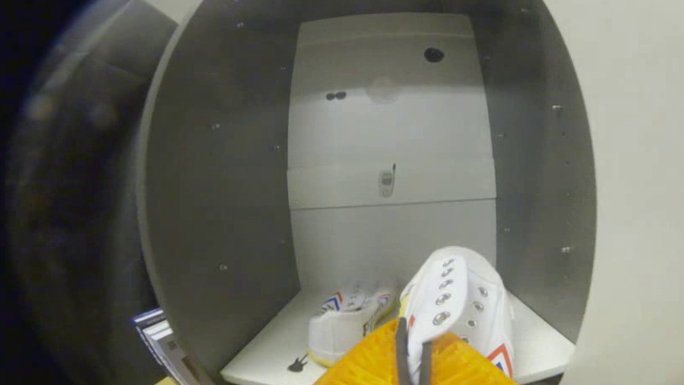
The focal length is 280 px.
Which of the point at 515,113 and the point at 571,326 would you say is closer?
the point at 571,326

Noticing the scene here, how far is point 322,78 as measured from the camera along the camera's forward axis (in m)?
0.455

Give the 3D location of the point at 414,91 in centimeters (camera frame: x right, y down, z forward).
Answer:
(11.3, -19.8, 42.7)

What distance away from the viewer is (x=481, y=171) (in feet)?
1.302

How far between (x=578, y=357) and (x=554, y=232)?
0.153m

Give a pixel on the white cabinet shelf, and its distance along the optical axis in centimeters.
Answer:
(267, 355), 22.8 centimeters

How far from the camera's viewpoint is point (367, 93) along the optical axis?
0.441m

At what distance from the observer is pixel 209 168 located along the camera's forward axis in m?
0.255

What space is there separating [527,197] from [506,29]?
0.921 ft

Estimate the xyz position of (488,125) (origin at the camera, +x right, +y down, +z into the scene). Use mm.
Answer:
(234, -134, 399)

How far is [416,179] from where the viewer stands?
0.417 m

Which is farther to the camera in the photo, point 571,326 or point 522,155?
point 522,155

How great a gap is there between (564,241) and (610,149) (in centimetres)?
11.9

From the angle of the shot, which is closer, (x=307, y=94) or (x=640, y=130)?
(x=640, y=130)

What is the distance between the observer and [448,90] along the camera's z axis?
0.416 meters

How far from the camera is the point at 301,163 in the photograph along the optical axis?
17.78 inches

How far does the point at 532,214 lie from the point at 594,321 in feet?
0.560

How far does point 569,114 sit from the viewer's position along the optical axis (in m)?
0.178
